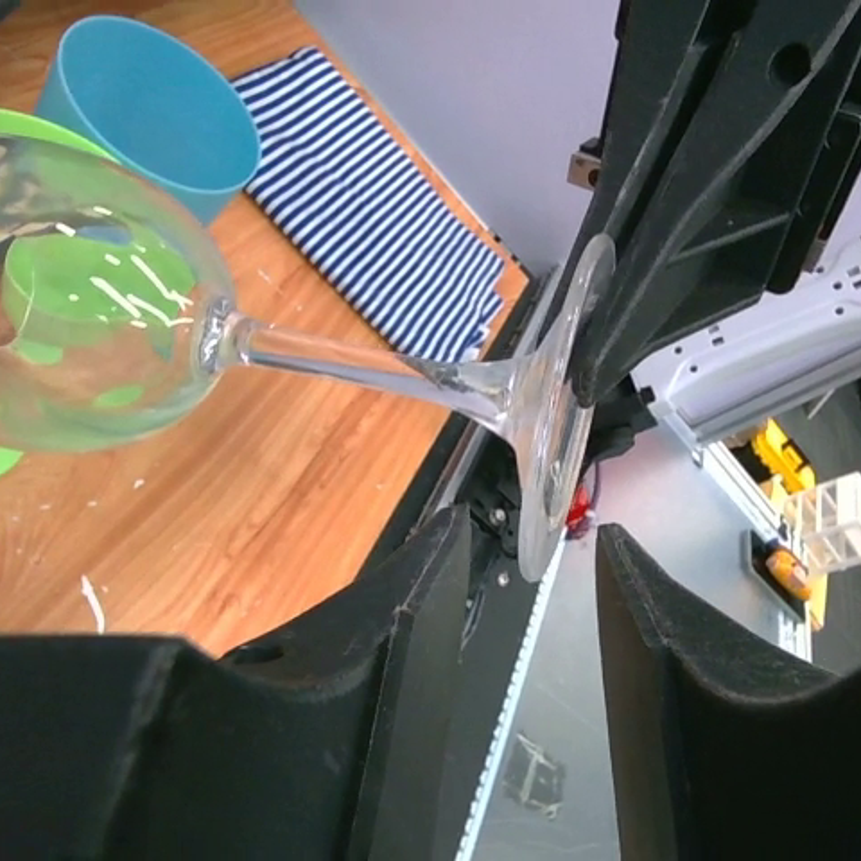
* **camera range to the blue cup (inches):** 12.5
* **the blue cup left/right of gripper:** left
